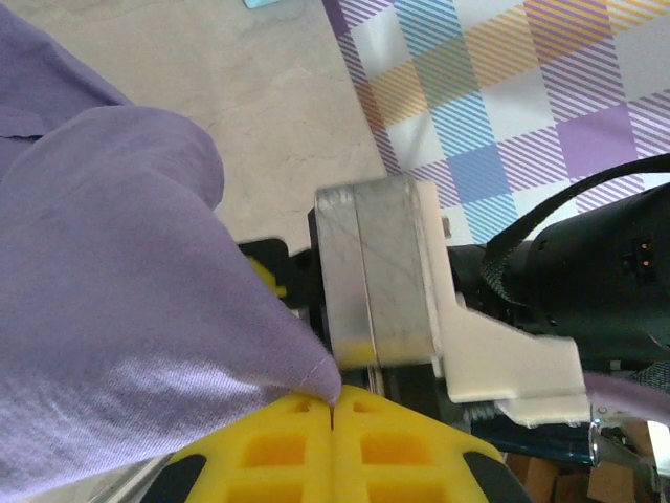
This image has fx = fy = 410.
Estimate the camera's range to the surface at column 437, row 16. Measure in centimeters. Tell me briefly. About 63cm from the camera.
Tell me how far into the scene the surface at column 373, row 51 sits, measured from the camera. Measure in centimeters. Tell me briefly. Roughly 70cm from the viewpoint.
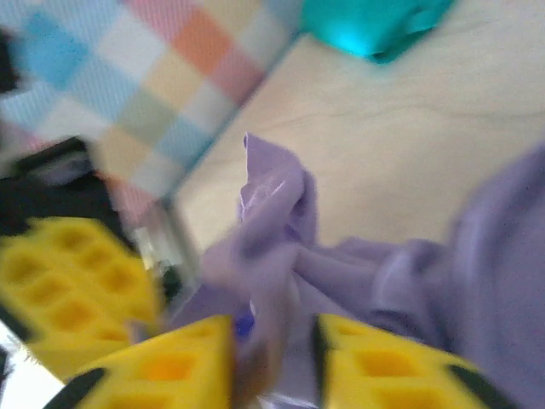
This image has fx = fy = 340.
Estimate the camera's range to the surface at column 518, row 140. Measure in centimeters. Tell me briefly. About 29cm from the camera.
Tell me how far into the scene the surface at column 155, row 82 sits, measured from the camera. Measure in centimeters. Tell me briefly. Roughly 60cm from the viewpoint.
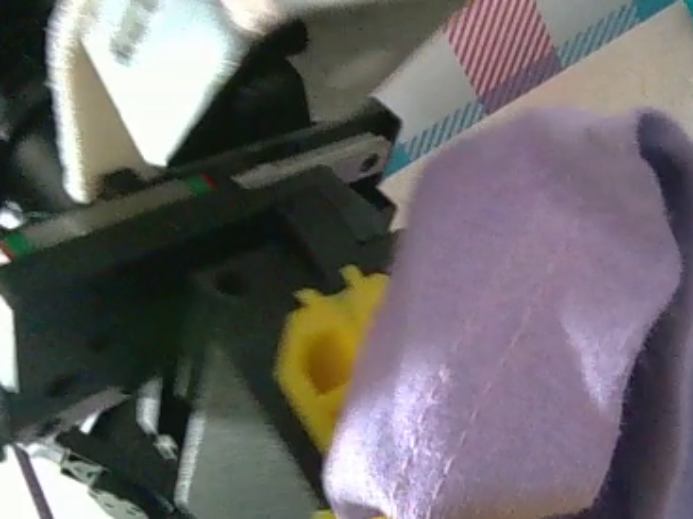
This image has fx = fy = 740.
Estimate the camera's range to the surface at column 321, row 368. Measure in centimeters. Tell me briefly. About 13cm from the camera.
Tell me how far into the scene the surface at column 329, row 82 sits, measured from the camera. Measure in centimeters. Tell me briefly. Roughly 13cm from the viewpoint.
